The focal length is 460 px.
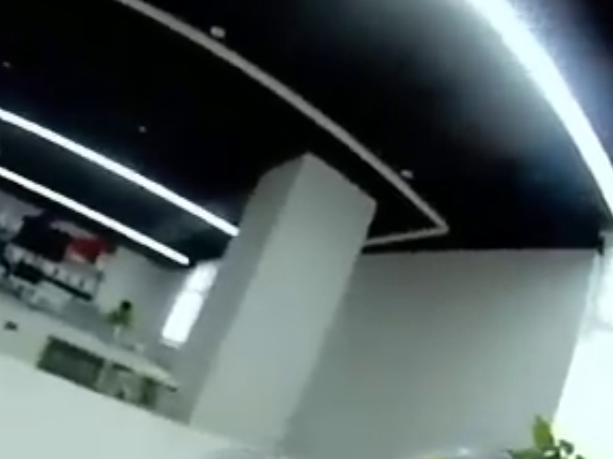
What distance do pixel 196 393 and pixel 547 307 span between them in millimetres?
2439

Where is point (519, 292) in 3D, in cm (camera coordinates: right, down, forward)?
(153.9, 36.2, 300.5)

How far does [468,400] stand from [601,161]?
5.862 ft

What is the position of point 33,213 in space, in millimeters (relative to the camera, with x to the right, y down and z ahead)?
(-3257, -361, 4844)

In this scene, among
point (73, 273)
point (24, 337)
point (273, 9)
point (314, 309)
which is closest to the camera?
point (24, 337)

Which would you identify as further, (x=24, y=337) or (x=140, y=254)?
(x=140, y=254)

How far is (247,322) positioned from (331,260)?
0.778m

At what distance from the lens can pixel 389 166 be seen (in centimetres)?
320.5

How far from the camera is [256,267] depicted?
9.882ft

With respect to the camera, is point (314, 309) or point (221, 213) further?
point (221, 213)

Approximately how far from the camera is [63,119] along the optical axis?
13.154 ft

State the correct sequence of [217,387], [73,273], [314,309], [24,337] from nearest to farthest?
[24,337]
[217,387]
[314,309]
[73,273]

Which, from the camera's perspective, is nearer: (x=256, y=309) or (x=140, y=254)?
(x=256, y=309)

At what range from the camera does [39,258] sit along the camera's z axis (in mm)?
4524

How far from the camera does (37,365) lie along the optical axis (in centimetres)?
191.2

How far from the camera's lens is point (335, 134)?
10.117 feet

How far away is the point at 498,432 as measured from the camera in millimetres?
2513

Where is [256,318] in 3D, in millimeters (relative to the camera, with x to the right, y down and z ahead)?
(-329, 583, 2933)

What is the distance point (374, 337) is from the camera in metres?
3.874

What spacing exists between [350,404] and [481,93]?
2.641 m

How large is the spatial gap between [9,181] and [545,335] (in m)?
5.766

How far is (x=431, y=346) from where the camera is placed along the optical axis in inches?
131.58

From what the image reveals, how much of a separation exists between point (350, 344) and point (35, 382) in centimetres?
354.2
